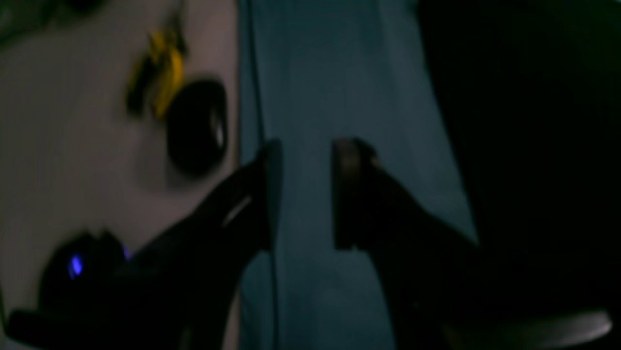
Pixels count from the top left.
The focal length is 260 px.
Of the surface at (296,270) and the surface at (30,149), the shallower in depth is the surface at (296,270).
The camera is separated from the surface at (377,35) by 30.1 centimeters.
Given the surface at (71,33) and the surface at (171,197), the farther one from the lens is the surface at (71,33).
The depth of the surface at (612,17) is 28.1 centimeters.
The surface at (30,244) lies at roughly 28.7 centimeters from the camera.
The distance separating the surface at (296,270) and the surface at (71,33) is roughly 44.1 centimeters.
